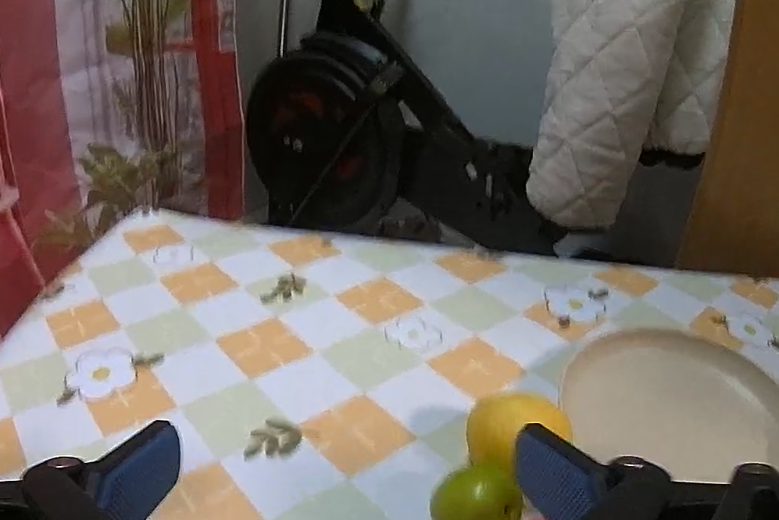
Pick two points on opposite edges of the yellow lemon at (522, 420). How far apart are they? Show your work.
True size ≈ 5.5 cm
Edge pixels: (469, 453), (553, 403)
Apparent size = √((553 − 469)² + (453 − 403)²) = 98 px
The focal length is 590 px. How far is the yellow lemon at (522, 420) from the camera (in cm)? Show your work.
Distance from the camera = focal length × true size ÷ apparent size = 590 × 5.5 ÷ 98 = 33.1 cm
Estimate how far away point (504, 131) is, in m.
1.39
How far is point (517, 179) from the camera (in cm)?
108.3
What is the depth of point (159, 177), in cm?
103.4
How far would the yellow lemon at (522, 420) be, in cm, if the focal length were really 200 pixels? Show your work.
Distance from the camera = focal length × true size ÷ apparent size = 200 × 5.5 ÷ 98 = 11.2 cm
